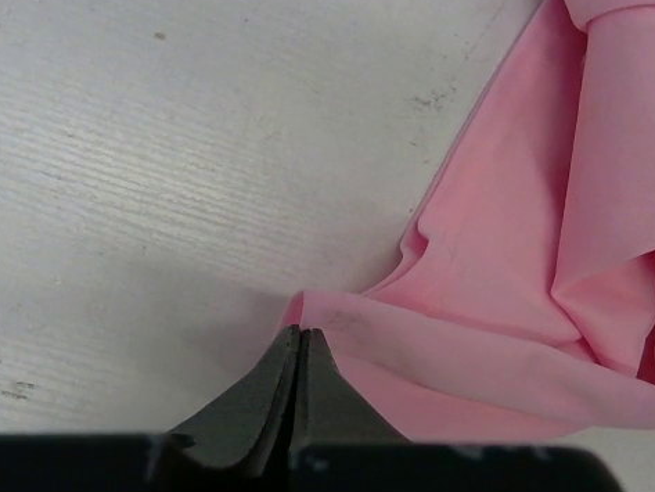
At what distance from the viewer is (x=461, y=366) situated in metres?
0.201

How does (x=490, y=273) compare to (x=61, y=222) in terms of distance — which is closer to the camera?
(x=61, y=222)

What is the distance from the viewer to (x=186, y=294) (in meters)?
0.195

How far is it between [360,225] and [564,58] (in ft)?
0.384

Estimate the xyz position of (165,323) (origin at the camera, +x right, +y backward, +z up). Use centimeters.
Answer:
(-5.8, -19.3, -2.8)

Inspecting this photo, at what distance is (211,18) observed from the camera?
199 mm

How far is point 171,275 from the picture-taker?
0.194m

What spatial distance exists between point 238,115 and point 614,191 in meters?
0.143

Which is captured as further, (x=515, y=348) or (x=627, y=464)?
(x=627, y=464)

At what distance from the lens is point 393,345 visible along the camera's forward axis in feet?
0.643

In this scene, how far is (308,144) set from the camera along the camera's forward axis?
20.9cm

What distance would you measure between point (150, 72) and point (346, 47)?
0.244 ft

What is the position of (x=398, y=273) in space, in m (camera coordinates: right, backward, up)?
(0.028, -0.214, -0.011)

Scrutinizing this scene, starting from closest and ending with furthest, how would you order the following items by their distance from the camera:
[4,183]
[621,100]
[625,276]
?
[4,183], [621,100], [625,276]

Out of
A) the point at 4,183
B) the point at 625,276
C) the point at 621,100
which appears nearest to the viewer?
the point at 4,183

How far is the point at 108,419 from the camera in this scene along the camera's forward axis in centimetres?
18.7

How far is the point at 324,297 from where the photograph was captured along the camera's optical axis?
0.622 feet

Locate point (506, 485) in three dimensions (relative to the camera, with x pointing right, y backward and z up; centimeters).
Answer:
(1.0, -3.1, -1.4)

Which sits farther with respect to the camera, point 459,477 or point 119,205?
point 119,205

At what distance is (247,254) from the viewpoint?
7.95 inches

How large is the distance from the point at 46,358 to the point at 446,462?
7.20 inches

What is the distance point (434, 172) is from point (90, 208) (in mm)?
132

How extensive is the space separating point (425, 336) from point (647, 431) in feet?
0.486
